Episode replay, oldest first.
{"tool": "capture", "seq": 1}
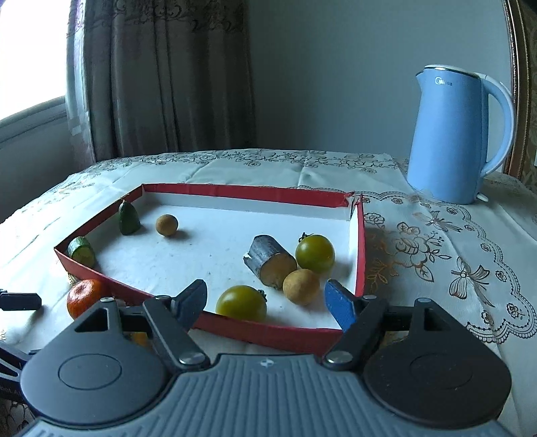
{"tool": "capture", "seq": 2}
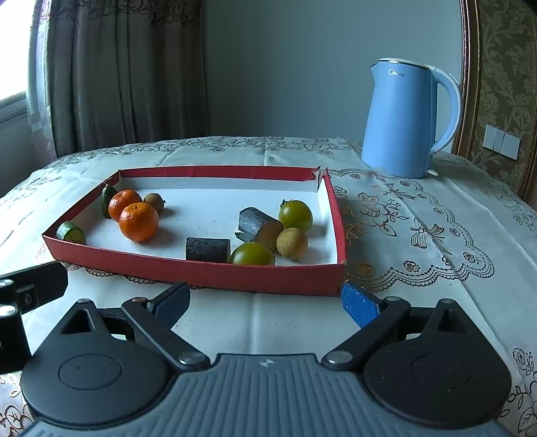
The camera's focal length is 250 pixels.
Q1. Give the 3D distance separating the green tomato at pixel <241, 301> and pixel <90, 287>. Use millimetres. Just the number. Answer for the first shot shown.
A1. 133

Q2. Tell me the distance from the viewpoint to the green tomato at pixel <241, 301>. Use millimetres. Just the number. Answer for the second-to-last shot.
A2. 162

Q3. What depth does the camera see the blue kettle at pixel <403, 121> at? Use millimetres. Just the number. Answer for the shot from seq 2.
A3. 392

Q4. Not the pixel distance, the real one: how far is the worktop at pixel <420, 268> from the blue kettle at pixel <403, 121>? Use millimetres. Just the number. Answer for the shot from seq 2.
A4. 309

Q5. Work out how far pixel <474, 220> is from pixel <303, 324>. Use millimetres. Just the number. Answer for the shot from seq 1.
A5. 326

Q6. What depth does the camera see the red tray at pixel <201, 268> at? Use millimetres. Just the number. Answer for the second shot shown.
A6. 183

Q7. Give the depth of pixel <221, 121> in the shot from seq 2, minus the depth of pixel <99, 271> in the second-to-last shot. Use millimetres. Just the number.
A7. 1045

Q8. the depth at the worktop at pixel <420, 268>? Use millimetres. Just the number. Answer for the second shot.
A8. 222

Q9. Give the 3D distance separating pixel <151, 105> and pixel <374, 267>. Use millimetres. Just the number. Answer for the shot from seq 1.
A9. 955

